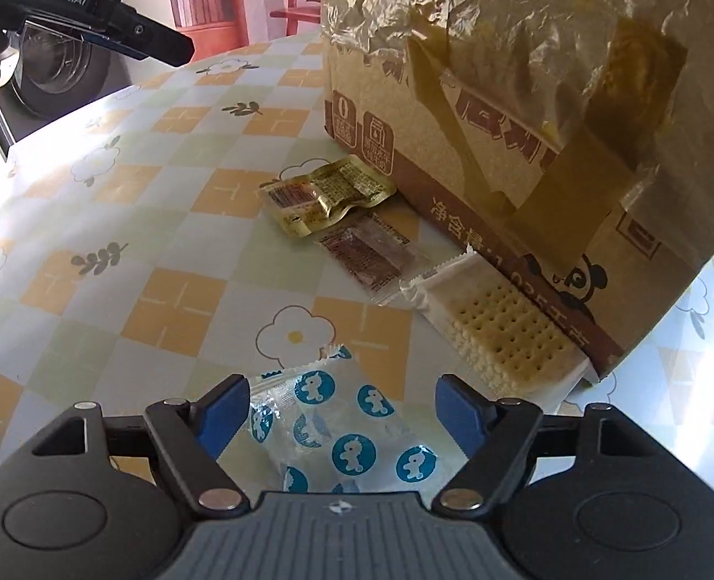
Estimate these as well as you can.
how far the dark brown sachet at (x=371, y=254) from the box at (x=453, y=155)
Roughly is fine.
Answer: around 8 cm
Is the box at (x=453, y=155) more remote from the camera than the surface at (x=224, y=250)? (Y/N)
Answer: N
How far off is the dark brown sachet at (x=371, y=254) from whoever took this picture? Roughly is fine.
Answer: around 25 cm
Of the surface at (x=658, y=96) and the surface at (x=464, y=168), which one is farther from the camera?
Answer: the surface at (x=464, y=168)
